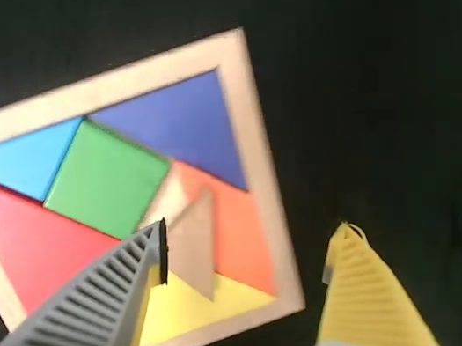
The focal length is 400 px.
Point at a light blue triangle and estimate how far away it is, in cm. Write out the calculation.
Location: (16, 160)
Edge pixels: (16, 137), (34, 198)
Size in pixels = √((34 − 16)² + (198 − 137)²) = 64 px
Real size ≈ 2.3 cm
Distance from the camera = focal length × real size / size in pixels = 400 × 2.3 / 64 = 14.4 cm
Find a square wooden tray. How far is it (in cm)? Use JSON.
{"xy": [253, 107], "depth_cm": 15.3}
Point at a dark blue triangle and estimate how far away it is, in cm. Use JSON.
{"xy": [179, 125], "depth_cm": 15.2}
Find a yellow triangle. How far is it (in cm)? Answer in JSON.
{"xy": [196, 305], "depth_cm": 17.4}
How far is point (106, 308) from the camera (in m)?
0.091
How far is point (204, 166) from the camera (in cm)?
15.8
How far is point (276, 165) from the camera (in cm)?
16.3
